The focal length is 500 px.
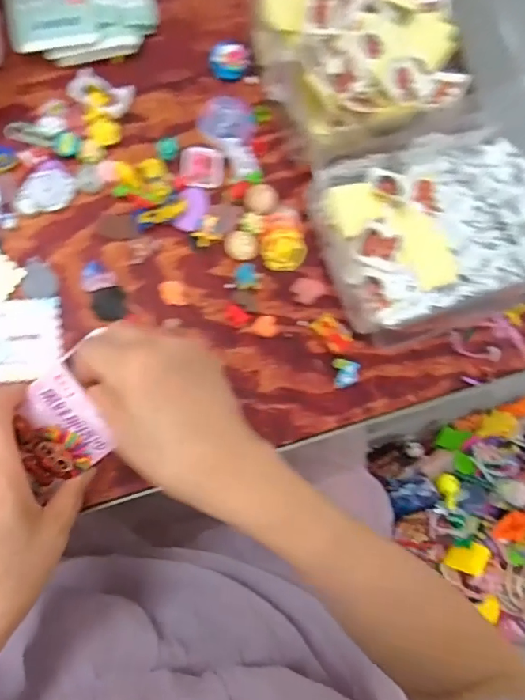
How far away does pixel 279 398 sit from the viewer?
0.417 meters

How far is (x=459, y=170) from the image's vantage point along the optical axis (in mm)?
479

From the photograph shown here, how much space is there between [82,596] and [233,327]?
0.249 meters

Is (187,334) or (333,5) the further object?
(333,5)

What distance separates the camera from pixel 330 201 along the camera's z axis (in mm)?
414

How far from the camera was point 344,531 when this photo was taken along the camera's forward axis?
0.961 ft

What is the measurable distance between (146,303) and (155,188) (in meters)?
0.092

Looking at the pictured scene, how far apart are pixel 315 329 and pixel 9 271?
24.7 cm

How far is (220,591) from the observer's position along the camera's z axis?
0.389 meters

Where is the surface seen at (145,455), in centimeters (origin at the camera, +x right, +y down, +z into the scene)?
(-6.3, 5.7, 25.6)

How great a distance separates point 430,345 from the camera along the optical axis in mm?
464

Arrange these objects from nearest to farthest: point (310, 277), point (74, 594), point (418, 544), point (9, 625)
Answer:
1. point (9, 625)
2. point (74, 594)
3. point (310, 277)
4. point (418, 544)

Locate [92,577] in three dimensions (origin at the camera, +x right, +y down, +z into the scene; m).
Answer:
(-0.143, 0.191, 0.382)

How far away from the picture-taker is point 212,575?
40.9 centimetres

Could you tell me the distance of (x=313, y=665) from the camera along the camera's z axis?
13.61 inches

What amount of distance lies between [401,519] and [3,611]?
0.510 metres

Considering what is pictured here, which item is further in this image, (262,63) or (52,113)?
(262,63)

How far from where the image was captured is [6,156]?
1.294 ft

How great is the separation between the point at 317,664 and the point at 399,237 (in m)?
0.331

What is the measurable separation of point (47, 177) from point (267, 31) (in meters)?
0.210

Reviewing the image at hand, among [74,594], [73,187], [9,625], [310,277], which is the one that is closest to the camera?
[9,625]

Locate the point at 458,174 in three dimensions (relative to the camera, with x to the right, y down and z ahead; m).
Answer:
(0.158, -0.141, 0.478)
